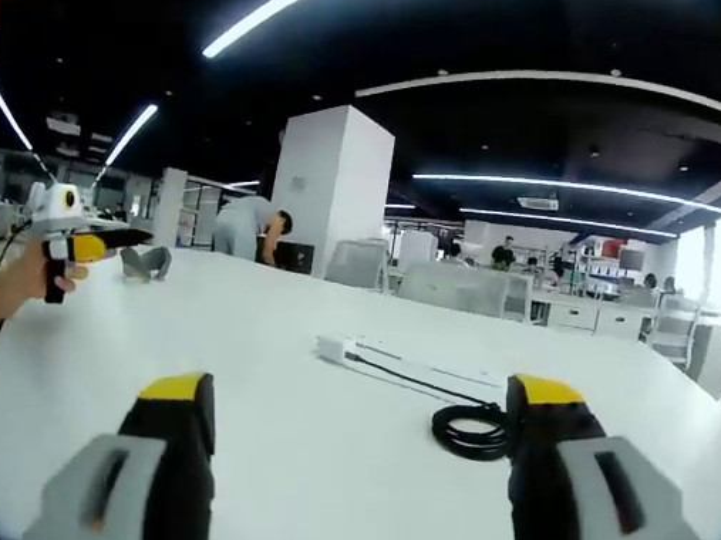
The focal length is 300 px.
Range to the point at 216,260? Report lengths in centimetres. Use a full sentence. The camera is separated from the point at 216,260 by 143.1 centimetres.
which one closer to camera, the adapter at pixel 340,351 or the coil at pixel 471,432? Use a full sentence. Of the adapter at pixel 340,351 and the coil at pixel 471,432, the shallower in depth is the coil.
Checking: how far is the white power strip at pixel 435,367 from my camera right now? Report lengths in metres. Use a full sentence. Along the camera's viewing axis, the white power strip at pixel 435,367 is 0.446 metres out.
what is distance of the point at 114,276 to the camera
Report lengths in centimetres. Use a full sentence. In camera coordinates, the point at 114,276 has a depth of 62.3 centimetres.
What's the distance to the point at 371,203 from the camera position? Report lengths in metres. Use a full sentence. The point at 371,203 lies at roughly 3.770 metres from the camera.
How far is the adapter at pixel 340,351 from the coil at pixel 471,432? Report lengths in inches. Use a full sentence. A straight line from the adapter at pixel 340,351 to the coil at pixel 471,432 would be 8.9 inches long.
